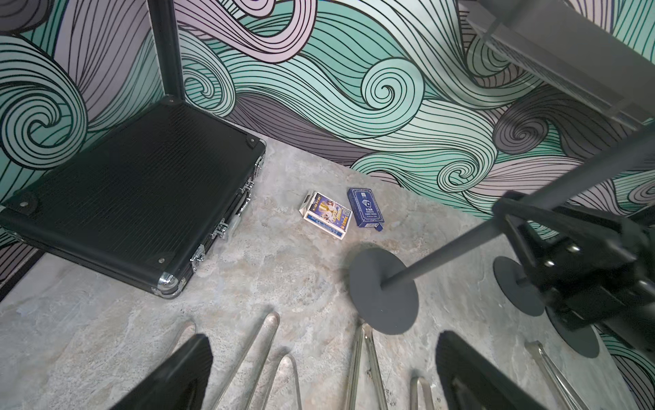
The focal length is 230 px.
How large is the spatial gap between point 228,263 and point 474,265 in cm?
56.3

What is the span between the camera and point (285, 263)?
0.409 meters

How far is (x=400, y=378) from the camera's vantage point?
364 mm

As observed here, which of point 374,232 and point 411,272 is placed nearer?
point 411,272

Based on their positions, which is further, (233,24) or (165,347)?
(233,24)

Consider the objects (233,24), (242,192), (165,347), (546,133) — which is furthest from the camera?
(546,133)

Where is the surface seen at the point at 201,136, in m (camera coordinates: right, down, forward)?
(-0.224, -0.125, 0.420)

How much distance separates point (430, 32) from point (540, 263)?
40.3 centimetres

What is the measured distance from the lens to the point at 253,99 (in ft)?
1.779

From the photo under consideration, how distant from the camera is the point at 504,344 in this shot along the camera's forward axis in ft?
1.521

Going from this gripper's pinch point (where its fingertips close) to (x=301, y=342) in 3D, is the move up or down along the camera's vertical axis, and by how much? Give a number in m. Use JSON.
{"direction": "down", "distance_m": 0.139}

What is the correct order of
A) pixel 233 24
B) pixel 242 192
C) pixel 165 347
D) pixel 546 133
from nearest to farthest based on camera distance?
pixel 165 347 < pixel 242 192 < pixel 233 24 < pixel 546 133

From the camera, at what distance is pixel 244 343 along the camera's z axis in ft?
1.073

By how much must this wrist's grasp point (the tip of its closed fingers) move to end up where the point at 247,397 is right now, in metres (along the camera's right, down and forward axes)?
(-0.099, 0.177, 0.201)

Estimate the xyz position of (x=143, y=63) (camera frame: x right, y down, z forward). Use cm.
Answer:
(-33.6, -25.5, 42.9)

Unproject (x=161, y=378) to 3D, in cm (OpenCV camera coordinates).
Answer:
(-4.9, 4.7, 6.9)

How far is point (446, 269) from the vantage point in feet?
1.720

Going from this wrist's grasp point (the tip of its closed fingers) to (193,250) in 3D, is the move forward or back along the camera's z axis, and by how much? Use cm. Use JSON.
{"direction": "forward", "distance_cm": 22.0}

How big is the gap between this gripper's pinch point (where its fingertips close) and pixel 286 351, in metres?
0.288

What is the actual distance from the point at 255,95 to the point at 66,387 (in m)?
0.534

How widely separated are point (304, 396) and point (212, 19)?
627 millimetres

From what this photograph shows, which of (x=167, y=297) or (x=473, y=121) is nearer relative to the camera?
(x=167, y=297)

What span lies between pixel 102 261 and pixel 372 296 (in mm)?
379

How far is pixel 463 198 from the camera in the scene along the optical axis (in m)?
0.665

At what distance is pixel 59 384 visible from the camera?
0.254 metres

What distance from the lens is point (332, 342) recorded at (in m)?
0.363

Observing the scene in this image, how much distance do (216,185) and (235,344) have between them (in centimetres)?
22.8
